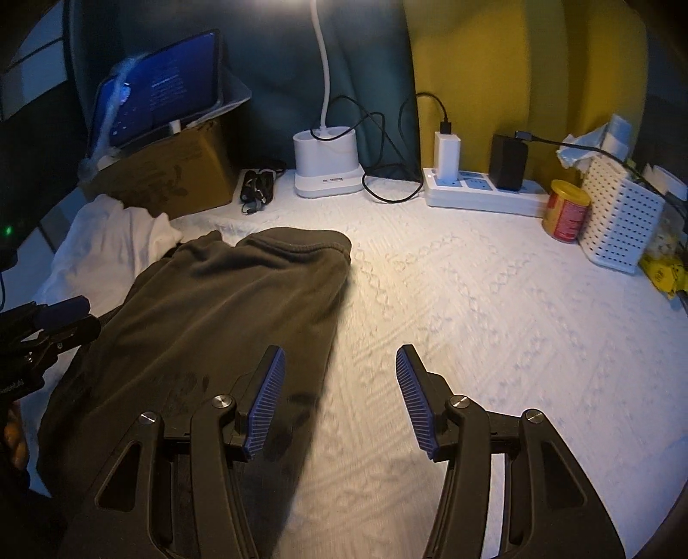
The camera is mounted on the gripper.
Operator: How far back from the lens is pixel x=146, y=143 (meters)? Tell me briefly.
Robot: Relative to the camera, pixel x=146, y=143 sits at a depth of 0.257 m.
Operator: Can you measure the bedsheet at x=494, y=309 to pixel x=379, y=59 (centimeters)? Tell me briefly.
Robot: From the bedsheet at x=494, y=309 to pixel x=379, y=59 it is 32.4 cm.
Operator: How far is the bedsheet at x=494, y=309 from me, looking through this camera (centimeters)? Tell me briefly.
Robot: The bedsheet at x=494, y=309 is at a depth of 19.3 cm.
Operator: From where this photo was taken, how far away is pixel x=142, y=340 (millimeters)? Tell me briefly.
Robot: The depth of pixel x=142, y=340 is 169 mm.
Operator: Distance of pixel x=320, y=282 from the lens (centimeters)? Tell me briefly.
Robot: Pixel x=320, y=282 sits 19.4 cm from the camera.
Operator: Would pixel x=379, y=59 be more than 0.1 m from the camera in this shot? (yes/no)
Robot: yes
